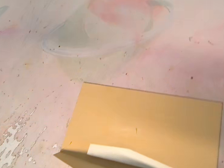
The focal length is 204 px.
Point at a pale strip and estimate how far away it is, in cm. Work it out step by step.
Position in the image: (132, 159)
Opposite edges: (89, 147), (171, 167)
Size in pixels = √((171 − 89)² + (167 − 147)²) = 84 px
Physical size ≈ 12.0 cm
Distance from the camera = focal length × physical size ÷ size in pixels = 204 × 12.0 ÷ 84 = 29.1 cm
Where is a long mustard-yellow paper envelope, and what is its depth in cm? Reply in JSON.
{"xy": [143, 122], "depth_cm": 29.5}
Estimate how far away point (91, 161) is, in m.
0.299
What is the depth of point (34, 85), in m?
0.400
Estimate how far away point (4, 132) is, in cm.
37.9
